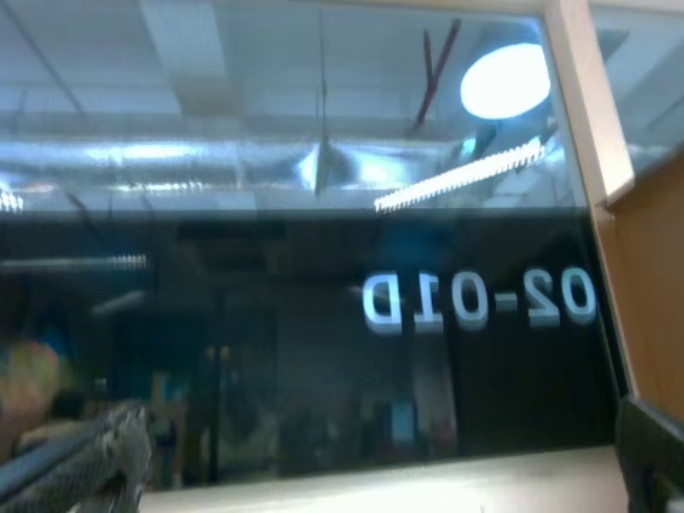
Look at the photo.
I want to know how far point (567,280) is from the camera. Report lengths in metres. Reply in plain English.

Point (567,280) sits 0.839 m from the camera.

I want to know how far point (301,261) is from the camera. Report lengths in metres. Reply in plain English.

Point (301,261) sits 0.812 m from the camera.

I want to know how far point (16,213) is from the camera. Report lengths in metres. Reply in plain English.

Point (16,213) sits 0.806 m from the camera.

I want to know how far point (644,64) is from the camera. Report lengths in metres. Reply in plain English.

Point (644,64) sits 1.081 m from the camera.

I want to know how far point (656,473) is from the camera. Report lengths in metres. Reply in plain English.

Point (656,473) sits 0.078 m from the camera.

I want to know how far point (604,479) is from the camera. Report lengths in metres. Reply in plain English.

Point (604,479) sits 0.655 m from the camera.

